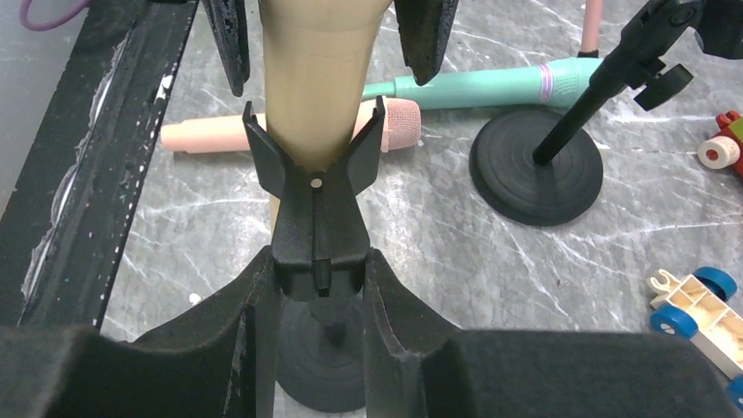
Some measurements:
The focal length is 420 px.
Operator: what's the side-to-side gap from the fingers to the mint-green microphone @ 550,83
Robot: 0.196 m to the right.
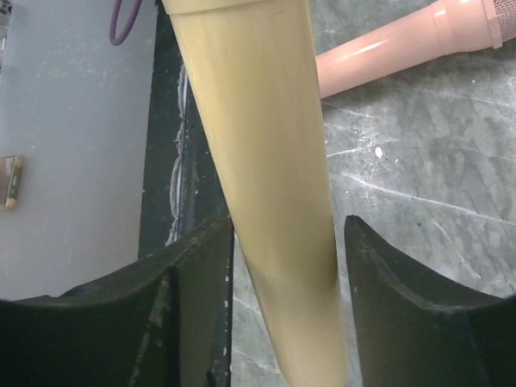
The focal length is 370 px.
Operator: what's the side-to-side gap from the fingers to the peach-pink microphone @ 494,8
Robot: 0.121 m to the right.
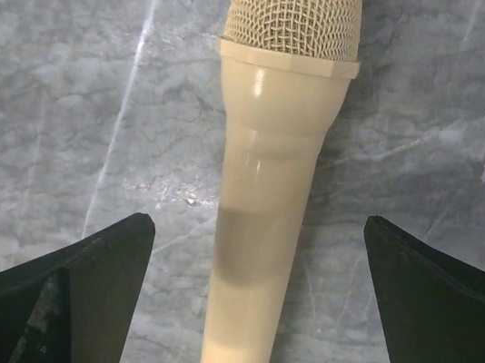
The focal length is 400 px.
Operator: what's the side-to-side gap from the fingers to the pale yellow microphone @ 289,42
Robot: 0.011 m to the right.
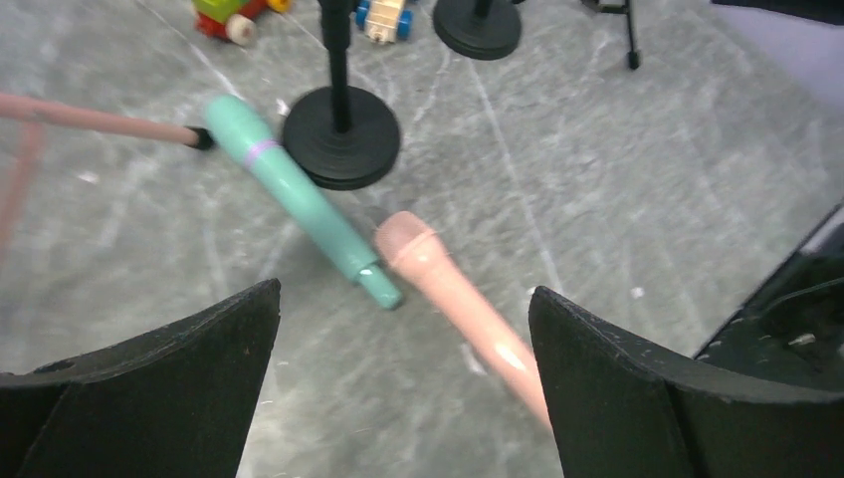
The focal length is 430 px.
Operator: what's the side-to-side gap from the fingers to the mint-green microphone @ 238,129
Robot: 0.151 m to the left.
